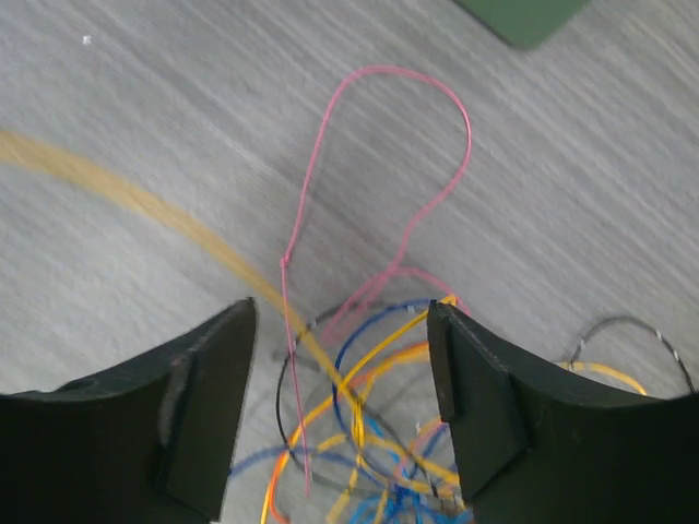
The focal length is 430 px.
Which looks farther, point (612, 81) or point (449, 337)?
point (612, 81)

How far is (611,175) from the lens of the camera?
213mm

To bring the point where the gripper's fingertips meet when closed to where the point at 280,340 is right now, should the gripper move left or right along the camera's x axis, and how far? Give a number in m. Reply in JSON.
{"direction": "left", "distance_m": 0.031}

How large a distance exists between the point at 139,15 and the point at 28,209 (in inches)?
4.00

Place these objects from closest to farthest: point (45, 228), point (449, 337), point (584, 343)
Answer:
1. point (449, 337)
2. point (45, 228)
3. point (584, 343)

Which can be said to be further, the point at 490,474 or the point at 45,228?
the point at 45,228

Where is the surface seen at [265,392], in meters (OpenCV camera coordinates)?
(-0.041, 0.062, 0.203)

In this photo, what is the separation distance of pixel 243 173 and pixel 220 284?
5.3 cm

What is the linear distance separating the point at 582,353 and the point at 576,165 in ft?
0.310

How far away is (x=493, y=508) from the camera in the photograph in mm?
89

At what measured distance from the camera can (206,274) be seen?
199 mm

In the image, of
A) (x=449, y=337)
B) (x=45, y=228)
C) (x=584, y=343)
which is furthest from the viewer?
(x=584, y=343)

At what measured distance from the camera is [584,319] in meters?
0.214

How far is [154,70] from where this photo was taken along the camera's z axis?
0.195m

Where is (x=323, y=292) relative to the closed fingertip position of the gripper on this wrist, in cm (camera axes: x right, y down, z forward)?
(-1.0, -0.3, 5.4)

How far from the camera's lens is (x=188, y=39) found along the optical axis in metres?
0.195

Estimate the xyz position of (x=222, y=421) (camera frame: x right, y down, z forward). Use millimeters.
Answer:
(-34, 42, 111)

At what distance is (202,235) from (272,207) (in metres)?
0.035

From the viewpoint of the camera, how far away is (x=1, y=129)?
0.625 ft

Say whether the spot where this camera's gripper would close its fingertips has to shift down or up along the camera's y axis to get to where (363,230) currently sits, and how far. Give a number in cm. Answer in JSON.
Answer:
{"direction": "up", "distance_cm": 3.3}

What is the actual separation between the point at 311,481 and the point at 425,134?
0.177 meters

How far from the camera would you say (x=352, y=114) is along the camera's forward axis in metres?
0.202

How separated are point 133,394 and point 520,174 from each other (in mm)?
195

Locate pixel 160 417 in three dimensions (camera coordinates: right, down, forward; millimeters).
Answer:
(-34, 28, 76)

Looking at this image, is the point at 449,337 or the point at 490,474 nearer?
the point at 490,474

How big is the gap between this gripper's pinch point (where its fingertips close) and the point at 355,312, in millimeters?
56

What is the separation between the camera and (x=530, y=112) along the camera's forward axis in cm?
20.9
